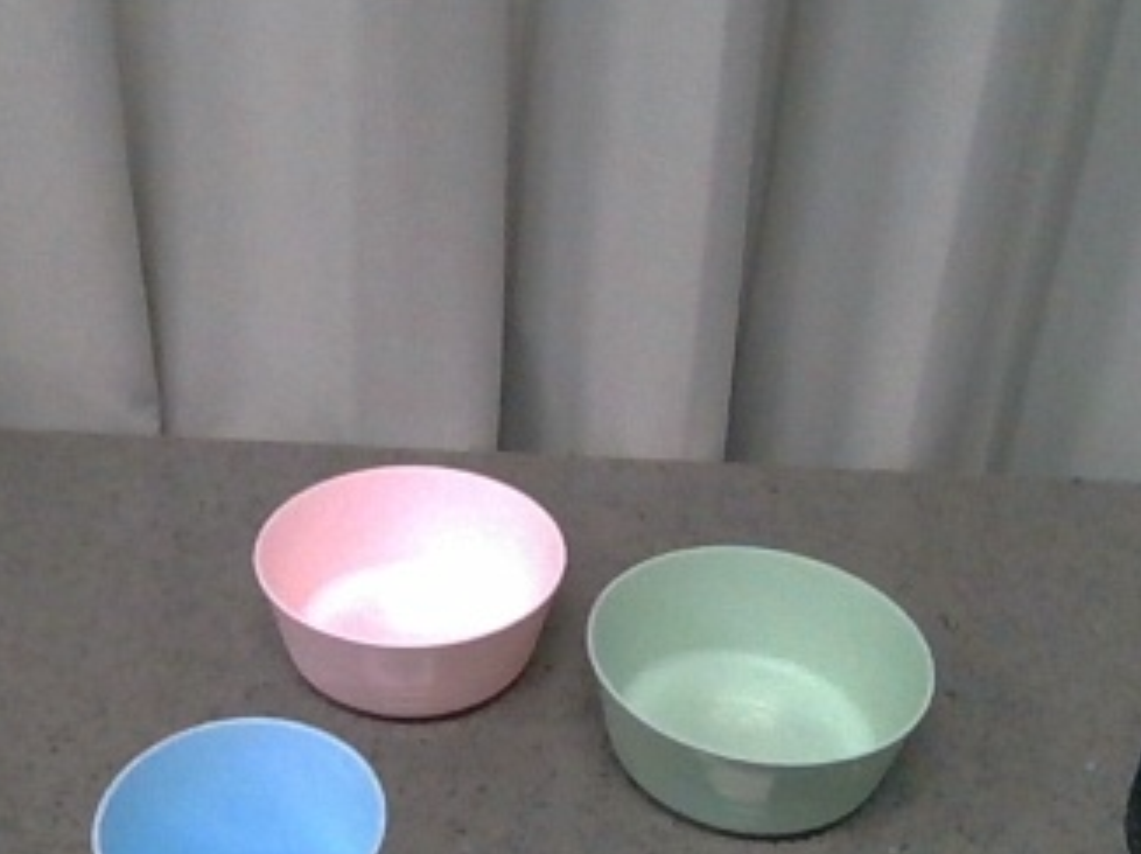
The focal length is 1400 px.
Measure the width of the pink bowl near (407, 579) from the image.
11.2 cm

